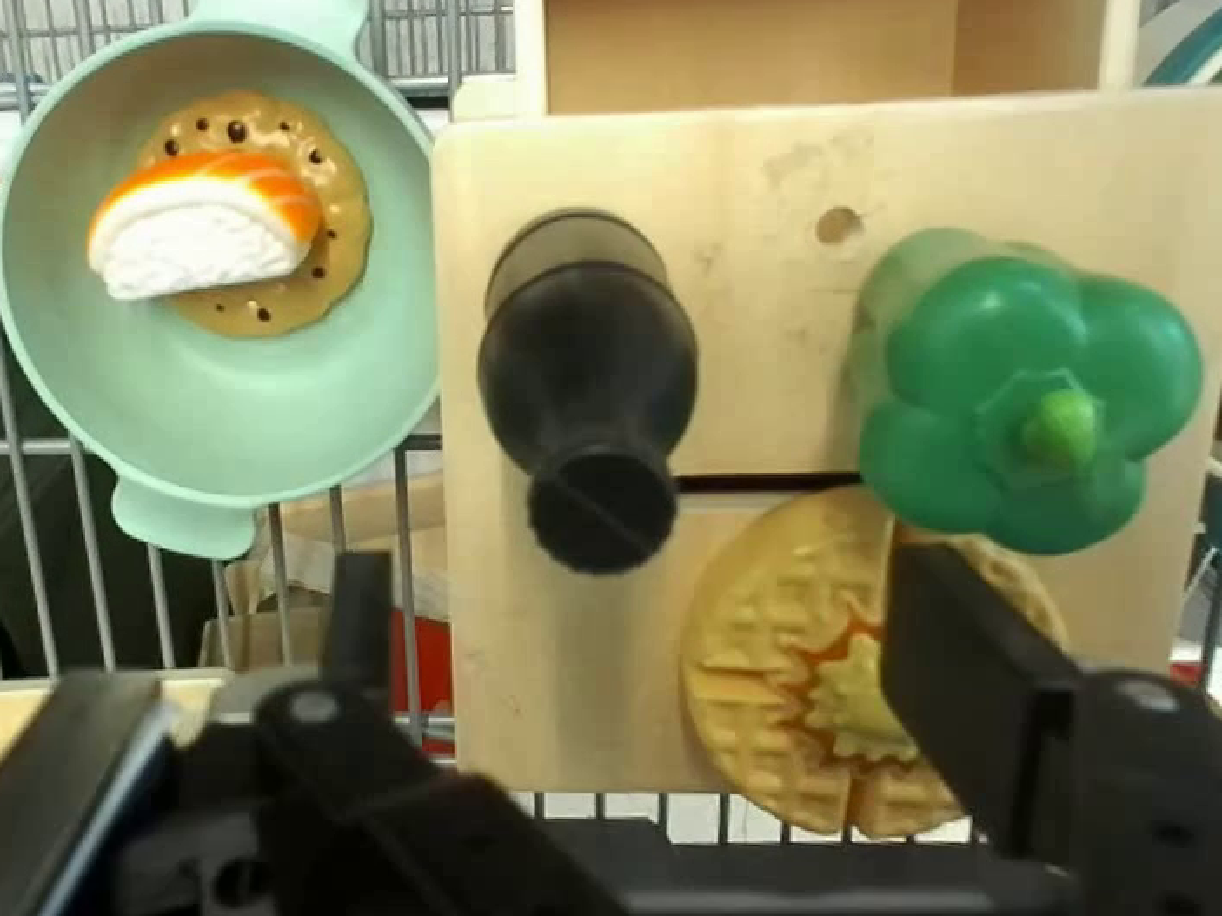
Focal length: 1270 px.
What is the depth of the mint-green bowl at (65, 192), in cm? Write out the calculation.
Actual span ~ 11.8 cm
Opposite edges: (108, 46), (374, 461)
Apparent span = sqrt((374 - 108)**2 + (461 - 46)**2) = 493 px
Distance = focal length * actual span / apparent span = 1270 * 11.8 / 493 = 30.4 cm
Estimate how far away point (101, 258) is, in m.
0.32
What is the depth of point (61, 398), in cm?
32.8
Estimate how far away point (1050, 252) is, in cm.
22.3
